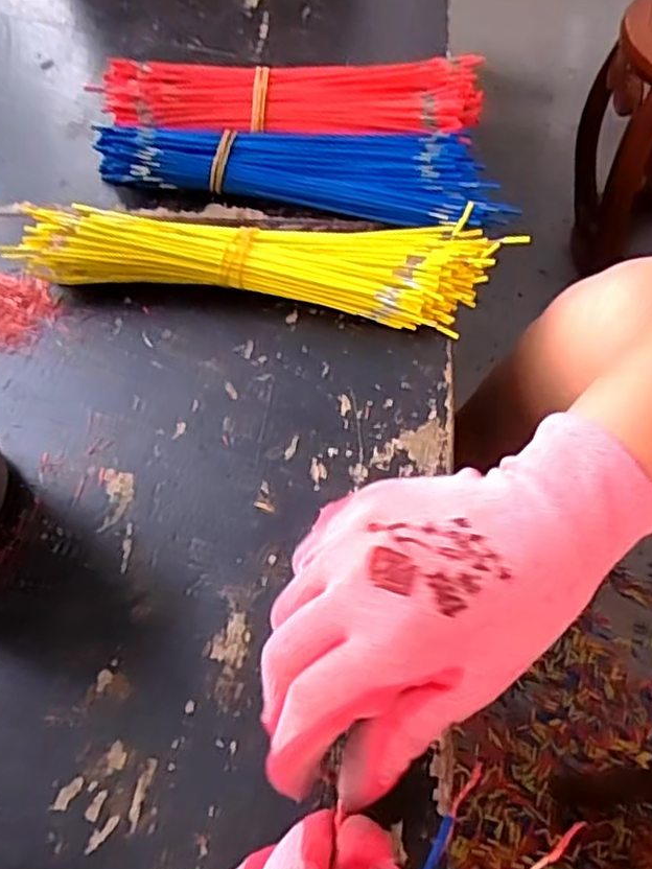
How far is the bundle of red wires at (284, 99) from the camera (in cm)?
49.9
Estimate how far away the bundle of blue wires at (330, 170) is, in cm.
46.3
